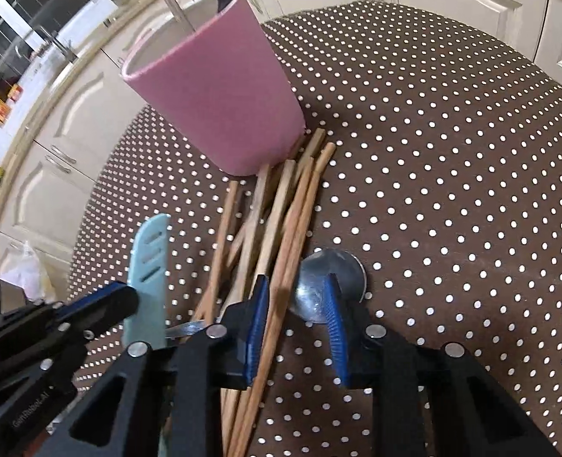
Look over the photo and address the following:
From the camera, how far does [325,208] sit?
0.478 ft

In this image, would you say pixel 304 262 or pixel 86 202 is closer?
pixel 304 262

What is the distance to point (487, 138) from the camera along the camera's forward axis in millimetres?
120

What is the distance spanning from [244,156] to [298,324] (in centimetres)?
9.9

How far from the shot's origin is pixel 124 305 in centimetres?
11.0

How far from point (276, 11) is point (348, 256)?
2.774 ft

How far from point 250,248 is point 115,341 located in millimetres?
150

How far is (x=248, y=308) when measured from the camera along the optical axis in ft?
0.31

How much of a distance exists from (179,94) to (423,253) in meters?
0.14

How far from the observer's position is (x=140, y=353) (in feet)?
0.21

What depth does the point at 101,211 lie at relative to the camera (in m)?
0.24

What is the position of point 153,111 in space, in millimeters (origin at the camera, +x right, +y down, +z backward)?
(-157, -139, -269)

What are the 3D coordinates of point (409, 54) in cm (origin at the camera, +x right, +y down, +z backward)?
(10.6, -14.5, -16.4)

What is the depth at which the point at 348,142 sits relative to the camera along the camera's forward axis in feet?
0.51

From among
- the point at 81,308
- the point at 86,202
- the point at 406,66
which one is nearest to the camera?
the point at 81,308

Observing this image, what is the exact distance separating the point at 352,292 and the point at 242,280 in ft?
0.20

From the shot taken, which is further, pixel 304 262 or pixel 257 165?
pixel 257 165

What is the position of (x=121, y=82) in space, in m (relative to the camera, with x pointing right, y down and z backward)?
(-0.629, -0.548, -0.756)

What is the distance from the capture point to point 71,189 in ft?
2.71

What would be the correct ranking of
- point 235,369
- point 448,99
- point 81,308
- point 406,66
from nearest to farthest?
point 235,369
point 81,308
point 448,99
point 406,66

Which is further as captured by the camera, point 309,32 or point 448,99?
point 309,32

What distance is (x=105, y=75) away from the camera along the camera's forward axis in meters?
0.69

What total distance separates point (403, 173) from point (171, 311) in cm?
17.1
